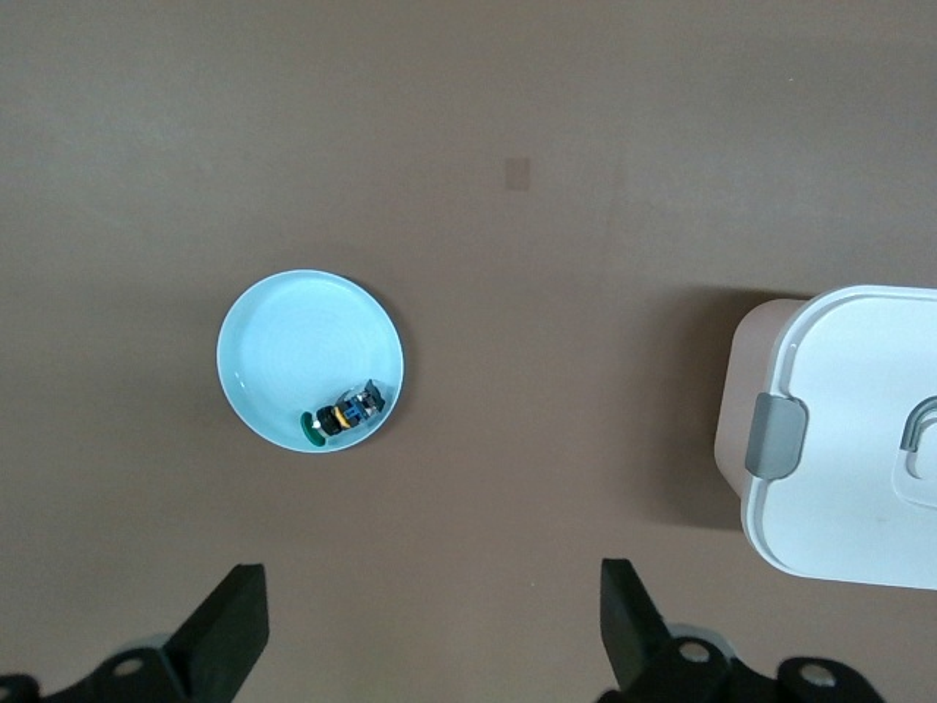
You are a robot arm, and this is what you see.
Q1. After a left-right mirror of this image, would the part of the white box at (851, 441) sit in the right or left half? Return JSON.
A1. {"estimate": "left"}

Q2. Moving the light blue plate at (292, 353) which way, right or left, would make it less off-centre in the picture? Return JSON.
A2. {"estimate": "right"}

Q3. Suppose the image is mirrored so that its left and right trade places. Is the white box at (851, 441) then on the right or left side? Return JSON.
A3. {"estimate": "left"}

Q4. Suppose the photo fades out column by column, beginning on the left. Is the light blue plate at (292, 353) gone before the middle of the picture? Return JSON.
A4. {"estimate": "yes"}

